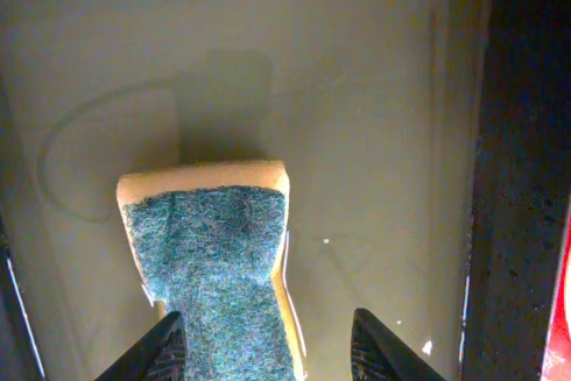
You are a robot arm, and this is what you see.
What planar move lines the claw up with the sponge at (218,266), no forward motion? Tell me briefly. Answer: Adjust 0.6 in to the left and 0.1 in up.
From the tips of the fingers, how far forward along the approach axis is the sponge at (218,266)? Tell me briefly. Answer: That'd be 1.0 in.
